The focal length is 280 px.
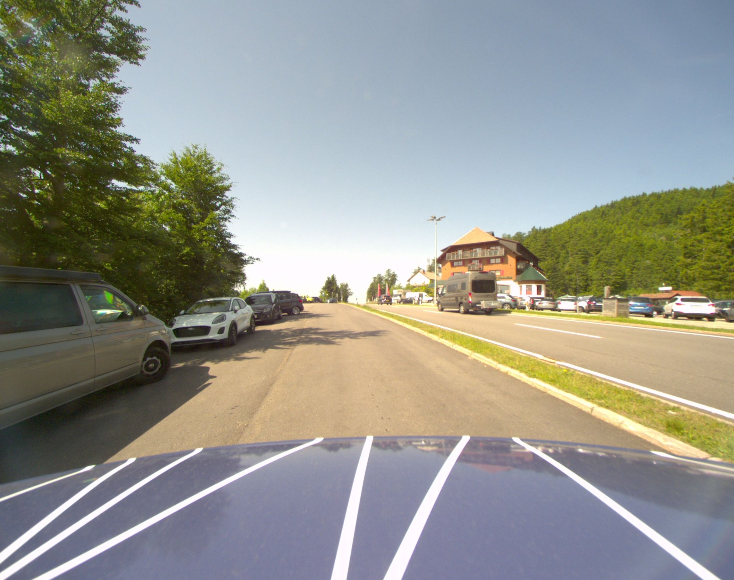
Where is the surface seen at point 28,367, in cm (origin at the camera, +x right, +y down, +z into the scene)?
(-374, 86, 319)

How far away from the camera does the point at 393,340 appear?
9290 mm

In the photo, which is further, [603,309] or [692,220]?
[692,220]

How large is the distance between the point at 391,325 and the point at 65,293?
11090 millimetres

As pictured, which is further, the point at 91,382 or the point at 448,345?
the point at 448,345

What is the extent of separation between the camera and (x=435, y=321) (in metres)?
15.0

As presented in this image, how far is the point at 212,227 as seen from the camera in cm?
1517

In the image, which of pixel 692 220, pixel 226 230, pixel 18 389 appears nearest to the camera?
pixel 18 389

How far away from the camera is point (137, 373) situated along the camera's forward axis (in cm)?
498

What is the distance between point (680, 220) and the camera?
49.4m

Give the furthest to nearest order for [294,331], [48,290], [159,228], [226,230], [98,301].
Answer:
[226,230], [159,228], [294,331], [98,301], [48,290]

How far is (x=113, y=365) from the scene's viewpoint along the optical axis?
14.4 feet

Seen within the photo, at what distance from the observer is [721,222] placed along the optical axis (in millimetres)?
47206

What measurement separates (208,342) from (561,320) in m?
15.6

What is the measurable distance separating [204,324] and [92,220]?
12.6ft

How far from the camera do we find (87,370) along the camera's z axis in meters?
3.94

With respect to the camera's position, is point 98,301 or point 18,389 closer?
point 18,389

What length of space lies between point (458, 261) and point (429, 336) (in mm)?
68829

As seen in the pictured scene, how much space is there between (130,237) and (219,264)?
17.8 feet

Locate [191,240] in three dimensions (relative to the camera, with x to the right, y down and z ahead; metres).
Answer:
(-8.05, -2.26, 13.25)

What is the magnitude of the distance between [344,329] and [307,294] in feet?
172

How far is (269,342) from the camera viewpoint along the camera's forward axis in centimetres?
968

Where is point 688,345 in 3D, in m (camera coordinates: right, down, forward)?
(8.79, 1.50, 7.61)
